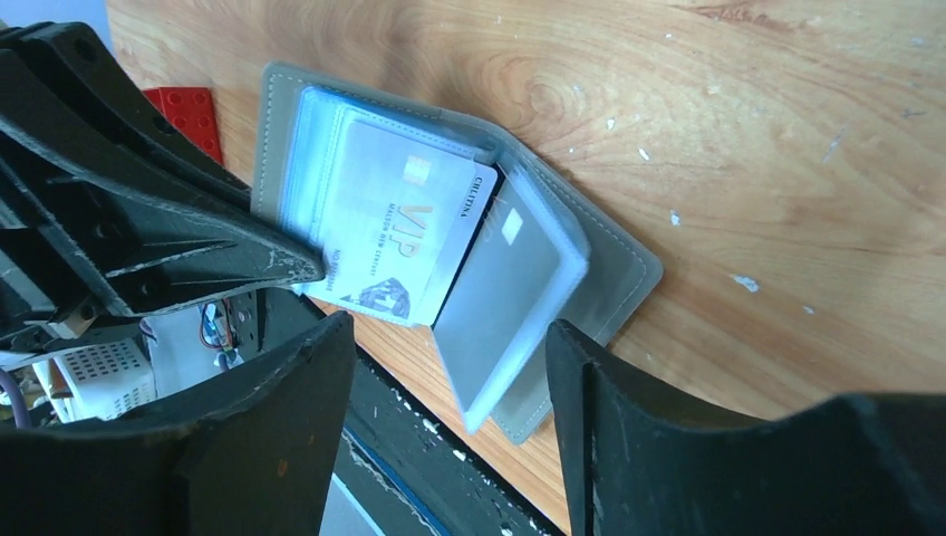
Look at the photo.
Operator: Do you know how wide the silvery credit card is?
Robot: about 0.057m
Operator: How far is the silvery credit card at x=402, y=206 to the red block at x=182, y=103?
Robot: about 0.256m
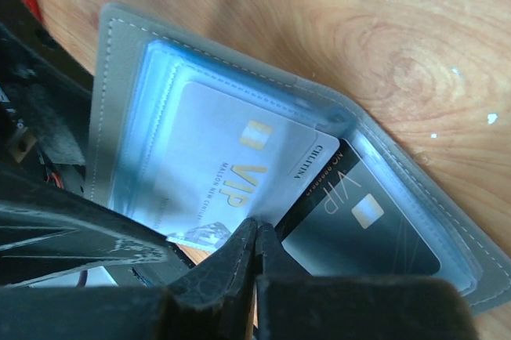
Operator: How far is the silvery credit card at x=243, y=158 to the grey card holder at x=372, y=222?
Robot: about 0.051m
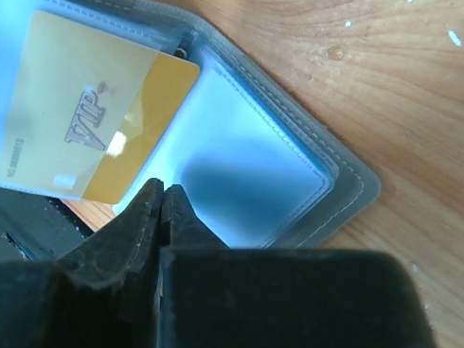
Operator: How far is the card holder at x=277, y=183 to the gold credit card at x=102, y=89?
Robot: about 0.063m
